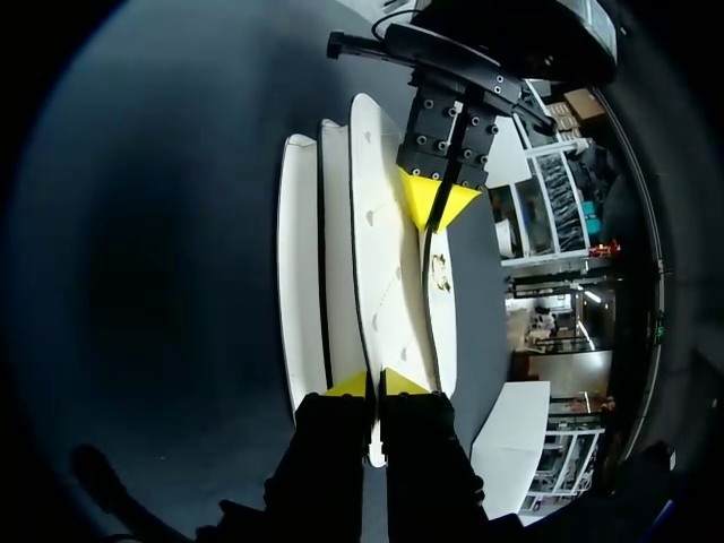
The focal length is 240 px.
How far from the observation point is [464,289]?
0.350 meters

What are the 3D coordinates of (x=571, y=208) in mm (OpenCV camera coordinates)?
(1993, -722, 1708)

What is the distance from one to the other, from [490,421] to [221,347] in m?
0.532

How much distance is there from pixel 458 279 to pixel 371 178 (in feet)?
0.844

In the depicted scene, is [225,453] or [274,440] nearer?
[225,453]

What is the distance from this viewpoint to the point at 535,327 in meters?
3.178

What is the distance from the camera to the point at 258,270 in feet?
0.406

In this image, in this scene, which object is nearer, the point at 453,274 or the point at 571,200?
the point at 453,274

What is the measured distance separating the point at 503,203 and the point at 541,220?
58.3 centimetres

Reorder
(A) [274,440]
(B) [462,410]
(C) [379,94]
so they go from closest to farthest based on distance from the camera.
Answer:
(A) [274,440]
(C) [379,94]
(B) [462,410]

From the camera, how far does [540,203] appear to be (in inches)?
81.03

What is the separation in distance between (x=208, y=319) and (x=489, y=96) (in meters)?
0.191

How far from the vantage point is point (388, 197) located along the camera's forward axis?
131mm

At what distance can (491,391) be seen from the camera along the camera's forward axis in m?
0.461

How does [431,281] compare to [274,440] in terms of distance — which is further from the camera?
[431,281]

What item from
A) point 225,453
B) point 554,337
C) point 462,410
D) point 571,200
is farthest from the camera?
point 554,337

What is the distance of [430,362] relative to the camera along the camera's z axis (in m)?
0.154

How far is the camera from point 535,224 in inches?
83.05

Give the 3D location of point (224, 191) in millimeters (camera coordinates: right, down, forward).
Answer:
(-84, -50, 109)

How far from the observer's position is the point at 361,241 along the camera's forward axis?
10.7 centimetres

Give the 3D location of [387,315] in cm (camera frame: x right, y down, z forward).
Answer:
(0.7, 1.7, 11.8)

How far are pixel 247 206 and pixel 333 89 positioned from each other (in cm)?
16.2

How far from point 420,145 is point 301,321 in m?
0.122
